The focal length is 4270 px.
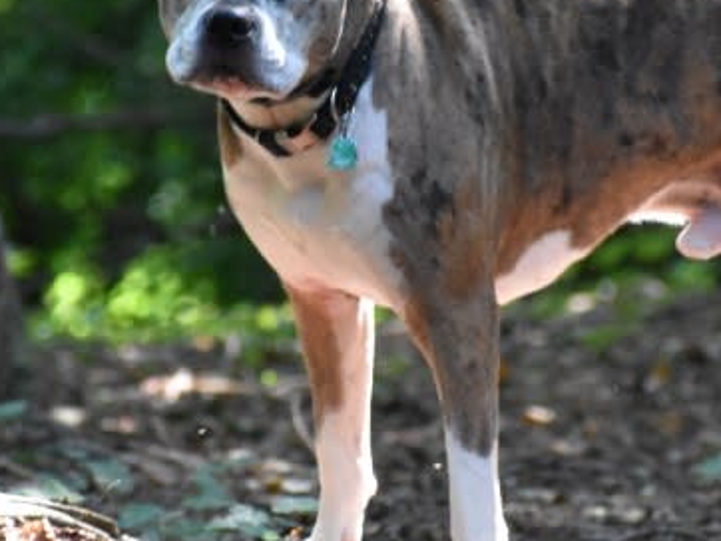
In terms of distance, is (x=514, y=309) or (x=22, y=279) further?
(x=22, y=279)

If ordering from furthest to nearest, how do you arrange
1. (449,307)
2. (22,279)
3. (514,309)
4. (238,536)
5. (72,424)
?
(22,279) → (514,309) → (72,424) → (238,536) → (449,307)

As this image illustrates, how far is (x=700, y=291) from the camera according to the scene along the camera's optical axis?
20407 mm

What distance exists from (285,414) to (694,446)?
5.14 feet

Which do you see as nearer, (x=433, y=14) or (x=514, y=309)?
(x=433, y=14)

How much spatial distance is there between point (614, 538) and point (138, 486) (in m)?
1.59

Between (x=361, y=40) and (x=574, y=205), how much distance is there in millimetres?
890

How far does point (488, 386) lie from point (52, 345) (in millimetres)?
9357

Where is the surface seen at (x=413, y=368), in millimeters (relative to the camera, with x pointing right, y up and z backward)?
(216, -403, -17461)

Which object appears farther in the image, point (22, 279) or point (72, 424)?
point (22, 279)

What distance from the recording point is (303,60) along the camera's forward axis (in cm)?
877

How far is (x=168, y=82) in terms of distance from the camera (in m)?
22.7

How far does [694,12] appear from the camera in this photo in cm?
978

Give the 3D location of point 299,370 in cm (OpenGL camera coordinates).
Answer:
(-25, -41, -1750)

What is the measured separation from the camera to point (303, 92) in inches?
355

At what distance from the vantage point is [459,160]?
30.3 ft

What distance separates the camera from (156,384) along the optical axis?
16.7m

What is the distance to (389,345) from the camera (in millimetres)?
18869

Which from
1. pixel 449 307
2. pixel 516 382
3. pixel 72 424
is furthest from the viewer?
pixel 516 382

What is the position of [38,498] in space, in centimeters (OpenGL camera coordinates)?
(-84, -60, -1117)

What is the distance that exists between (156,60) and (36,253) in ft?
17.8

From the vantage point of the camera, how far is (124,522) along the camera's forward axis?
36.8 ft

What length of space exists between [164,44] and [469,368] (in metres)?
12.8
